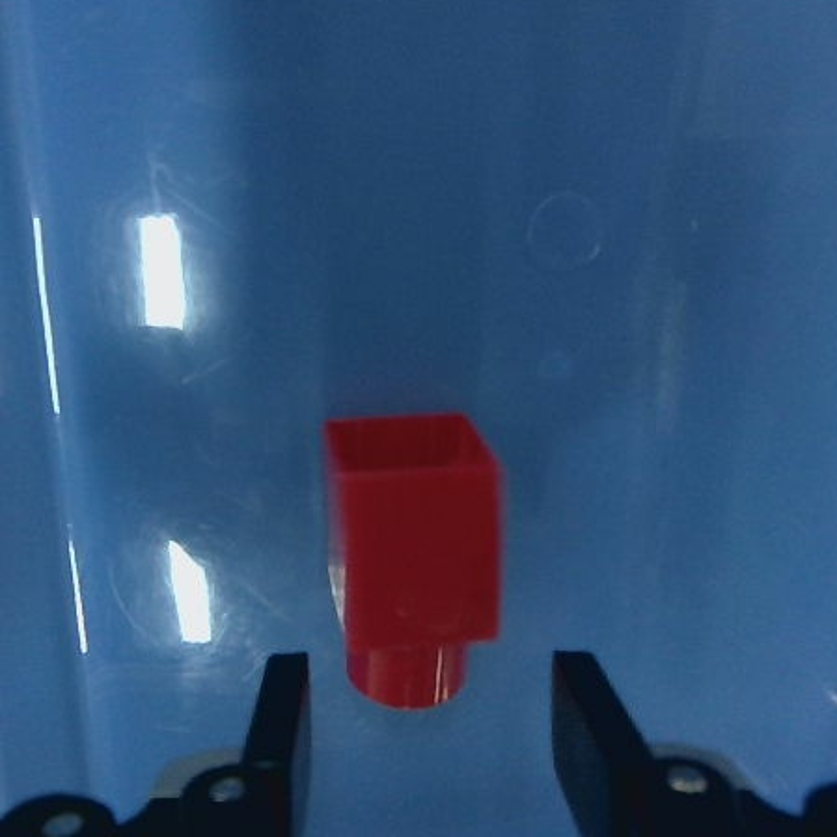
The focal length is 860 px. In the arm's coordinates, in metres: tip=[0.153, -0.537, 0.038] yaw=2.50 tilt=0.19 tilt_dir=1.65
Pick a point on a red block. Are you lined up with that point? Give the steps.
Red block: pixel (409, 558)
Where the gripper would land: (395, 598)
Gap right in the image: about -0.003 m
Gap up in the image: about 0.027 m
Image right, in the arm's axes = (cos(yaw), sin(yaw)) = (cos(2.50), sin(2.50)) = (-0.801, 0.598)
Image up, in the arm's axes = (-sin(yaw), cos(yaw)) = (-0.598, -0.801)
Move = gap right * image right + gap up * image up = -0.003 * (-0.801, 0.598) + 0.027 * (-0.598, -0.801) = (-0.014, -0.023) m
New position = tip + move = (0.153, -0.537) + (-0.014, -0.023) = (0.139, -0.560) m
Length of the move = sqrt((-0.014)^2 + (-0.023)^2) = 0.027 m
Lined up (within 0.02 m)? 0.027 >= 0.02, so no
